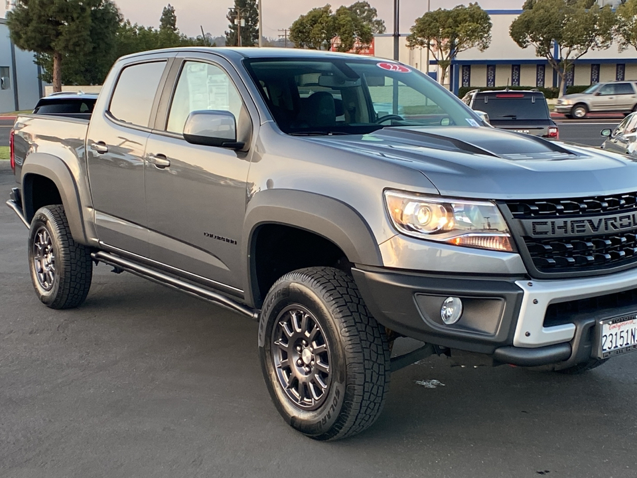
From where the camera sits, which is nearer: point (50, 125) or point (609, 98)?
point (50, 125)

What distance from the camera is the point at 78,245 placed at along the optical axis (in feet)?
19.8

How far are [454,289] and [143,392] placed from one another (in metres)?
2.09

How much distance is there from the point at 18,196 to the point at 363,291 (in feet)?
14.6

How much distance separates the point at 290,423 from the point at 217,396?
66 cm

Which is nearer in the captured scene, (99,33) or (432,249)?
(432,249)

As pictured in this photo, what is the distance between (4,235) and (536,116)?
31.7 ft

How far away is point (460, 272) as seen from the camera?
3328 mm

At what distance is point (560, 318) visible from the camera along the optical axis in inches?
134

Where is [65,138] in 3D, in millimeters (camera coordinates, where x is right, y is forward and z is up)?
(-1860, 5894, 739)

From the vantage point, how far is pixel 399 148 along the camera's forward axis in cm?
384

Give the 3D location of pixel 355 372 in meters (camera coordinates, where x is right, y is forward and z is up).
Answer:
(0.16, 3.53, -0.59)

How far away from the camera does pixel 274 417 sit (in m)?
4.17

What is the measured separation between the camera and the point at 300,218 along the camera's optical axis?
12.4ft

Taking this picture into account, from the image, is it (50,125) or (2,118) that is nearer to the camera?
(50,125)

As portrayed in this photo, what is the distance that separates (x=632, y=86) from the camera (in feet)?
115

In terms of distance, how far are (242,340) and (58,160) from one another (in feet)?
6.33

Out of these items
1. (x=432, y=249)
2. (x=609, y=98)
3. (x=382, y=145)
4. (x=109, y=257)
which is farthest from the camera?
(x=609, y=98)

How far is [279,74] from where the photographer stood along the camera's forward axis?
462 cm

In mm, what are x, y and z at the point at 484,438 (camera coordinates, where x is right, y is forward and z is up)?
(815, 3878, -981)

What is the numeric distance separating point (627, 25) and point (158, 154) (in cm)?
4783

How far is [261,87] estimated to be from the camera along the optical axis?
4.44m

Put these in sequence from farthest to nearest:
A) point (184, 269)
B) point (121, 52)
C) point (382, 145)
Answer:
1. point (121, 52)
2. point (184, 269)
3. point (382, 145)
